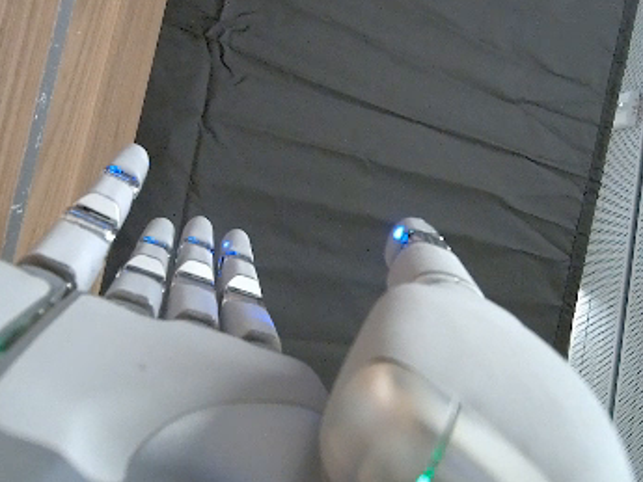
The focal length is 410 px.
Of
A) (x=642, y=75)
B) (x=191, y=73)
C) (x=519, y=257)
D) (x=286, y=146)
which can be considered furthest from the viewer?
(x=642, y=75)

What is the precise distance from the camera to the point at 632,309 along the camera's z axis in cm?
148.7

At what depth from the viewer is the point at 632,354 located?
1.465 metres

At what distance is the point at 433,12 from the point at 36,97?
706 mm

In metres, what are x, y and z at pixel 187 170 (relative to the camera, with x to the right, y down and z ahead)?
(-0.196, -0.095, 0.573)

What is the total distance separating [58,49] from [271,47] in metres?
0.440

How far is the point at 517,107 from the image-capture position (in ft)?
2.643

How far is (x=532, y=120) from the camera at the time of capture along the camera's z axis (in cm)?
81.7

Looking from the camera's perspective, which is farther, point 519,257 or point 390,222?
point 519,257

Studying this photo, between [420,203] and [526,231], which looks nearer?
[420,203]

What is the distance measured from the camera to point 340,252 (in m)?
0.690

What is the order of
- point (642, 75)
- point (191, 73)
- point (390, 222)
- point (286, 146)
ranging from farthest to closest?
point (642, 75)
point (390, 222)
point (286, 146)
point (191, 73)

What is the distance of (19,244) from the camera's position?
23.6cm

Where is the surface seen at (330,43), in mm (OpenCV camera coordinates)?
(12, -300, 670)

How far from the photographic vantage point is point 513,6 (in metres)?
0.800

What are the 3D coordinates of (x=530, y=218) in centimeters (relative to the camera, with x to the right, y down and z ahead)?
(38.4, -4.1, 82.6)

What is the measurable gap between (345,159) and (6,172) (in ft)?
1.745

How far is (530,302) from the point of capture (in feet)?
2.755

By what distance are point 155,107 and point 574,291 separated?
32.77 inches

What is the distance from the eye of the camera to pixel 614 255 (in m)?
1.574

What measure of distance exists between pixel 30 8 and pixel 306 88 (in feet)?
1.614

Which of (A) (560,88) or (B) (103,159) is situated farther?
(A) (560,88)

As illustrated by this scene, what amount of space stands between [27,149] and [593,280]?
5.956ft
